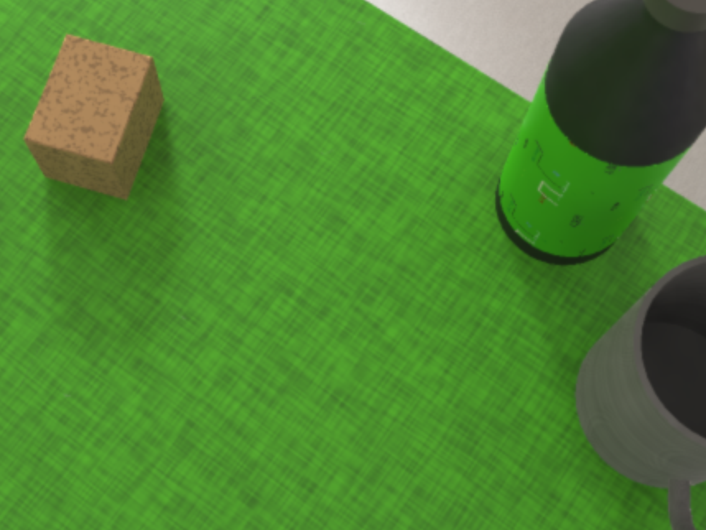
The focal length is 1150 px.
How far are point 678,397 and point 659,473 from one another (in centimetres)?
5.5

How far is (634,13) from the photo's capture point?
42.2 cm

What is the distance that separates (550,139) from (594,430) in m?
0.15

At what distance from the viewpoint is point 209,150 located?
1.996 feet

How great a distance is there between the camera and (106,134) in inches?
21.85

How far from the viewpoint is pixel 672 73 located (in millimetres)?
426

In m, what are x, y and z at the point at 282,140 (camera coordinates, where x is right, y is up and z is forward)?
(-0.038, 0.067, 0.612)

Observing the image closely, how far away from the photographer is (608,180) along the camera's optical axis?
48.7 cm

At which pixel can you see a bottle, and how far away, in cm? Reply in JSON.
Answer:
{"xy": [619, 106], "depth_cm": 44.1}

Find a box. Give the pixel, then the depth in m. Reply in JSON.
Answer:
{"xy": [96, 116], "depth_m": 0.558}

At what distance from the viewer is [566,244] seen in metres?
0.57

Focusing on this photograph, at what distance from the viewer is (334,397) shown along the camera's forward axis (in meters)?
0.57

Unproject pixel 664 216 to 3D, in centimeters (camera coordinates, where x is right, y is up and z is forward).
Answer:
(16.2, 2.5, 60.7)

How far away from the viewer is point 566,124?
1.532ft
